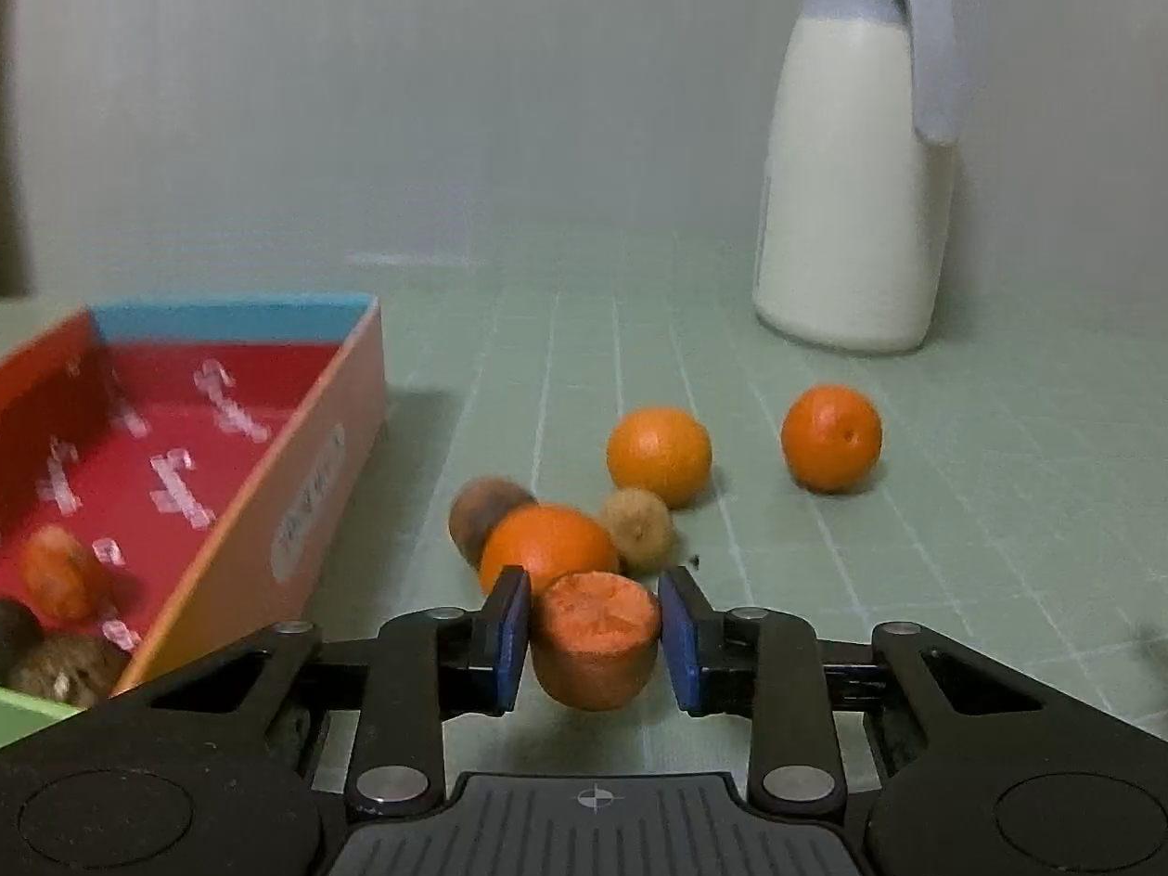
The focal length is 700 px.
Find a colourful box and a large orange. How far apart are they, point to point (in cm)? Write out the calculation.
Colourful box: at (202, 439), depth ≈ 28.5 cm
Large orange: at (830, 431), depth ≈ 26.1 cm
Offset in the image plane ≈ 27.3 cm
Depth offset = 28.5 - 26.1 = 2.4 cm
Straight-line distance = √(offset in the image plane² + depth offset²) = √(27.3² + 2.4²) = 27.4 cm
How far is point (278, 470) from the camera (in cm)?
17.7
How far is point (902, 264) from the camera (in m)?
0.39
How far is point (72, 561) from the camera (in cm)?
16.6
